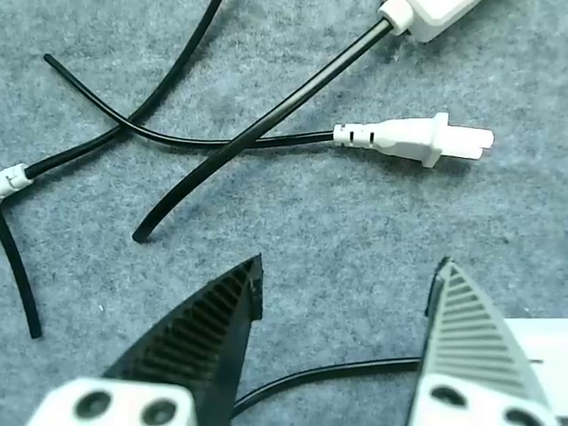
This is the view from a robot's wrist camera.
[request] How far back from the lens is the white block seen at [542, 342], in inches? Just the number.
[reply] 5.5
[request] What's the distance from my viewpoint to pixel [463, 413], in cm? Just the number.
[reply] 6.9
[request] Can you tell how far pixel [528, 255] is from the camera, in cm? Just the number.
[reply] 15.4
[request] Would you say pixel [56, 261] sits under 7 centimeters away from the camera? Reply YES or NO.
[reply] NO
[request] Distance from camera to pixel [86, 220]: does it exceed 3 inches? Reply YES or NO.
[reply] YES
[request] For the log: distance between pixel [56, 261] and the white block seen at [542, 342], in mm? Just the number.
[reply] 194
